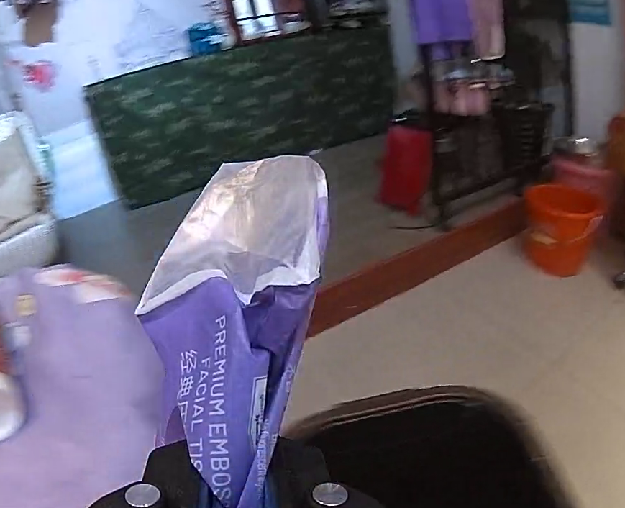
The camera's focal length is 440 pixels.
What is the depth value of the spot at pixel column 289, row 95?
8.5 ft
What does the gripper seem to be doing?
Holding an opened plastic package, perhaps to throw it away
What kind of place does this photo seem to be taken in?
It looks like a lived-in room inside a home with a tiled floor.
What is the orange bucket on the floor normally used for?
Holding or carrying water
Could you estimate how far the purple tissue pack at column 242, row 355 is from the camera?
0.3 ft
